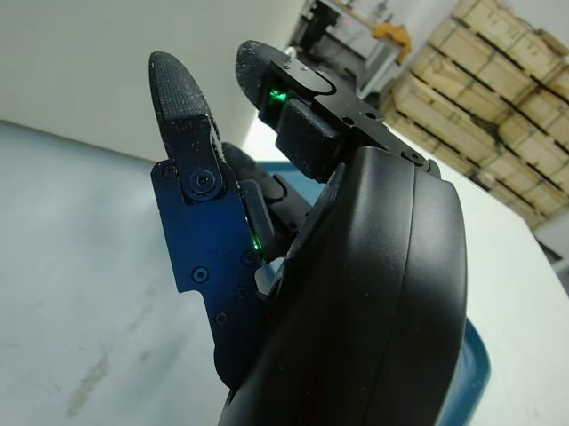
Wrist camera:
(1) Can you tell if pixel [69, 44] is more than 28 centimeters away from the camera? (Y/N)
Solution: N
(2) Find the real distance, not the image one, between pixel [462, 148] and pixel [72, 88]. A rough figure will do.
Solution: Around 372 centimeters.
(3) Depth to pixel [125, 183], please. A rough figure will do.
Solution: Around 20 centimeters.
